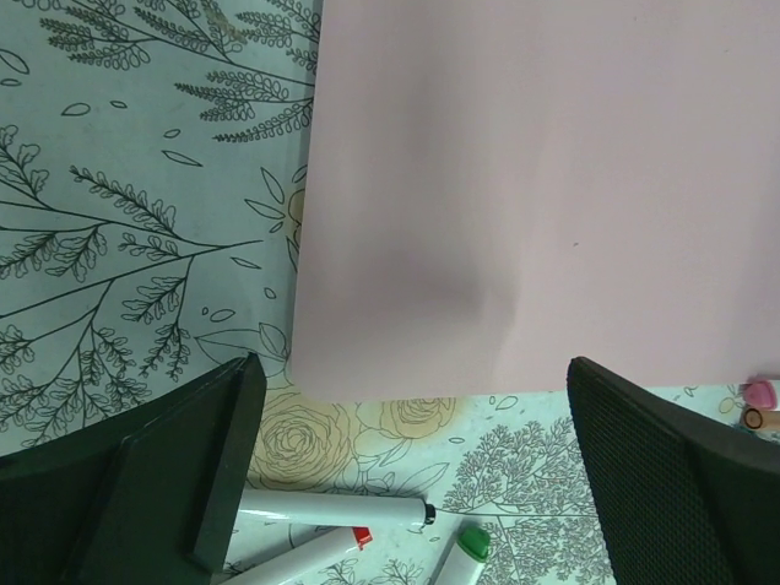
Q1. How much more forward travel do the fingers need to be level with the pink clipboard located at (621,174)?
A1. 6 cm

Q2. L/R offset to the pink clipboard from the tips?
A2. 7 cm to the right

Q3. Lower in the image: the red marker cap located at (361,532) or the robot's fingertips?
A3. the red marker cap located at (361,532)

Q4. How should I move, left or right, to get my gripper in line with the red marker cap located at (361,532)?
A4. left

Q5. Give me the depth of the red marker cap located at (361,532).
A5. 18 cm

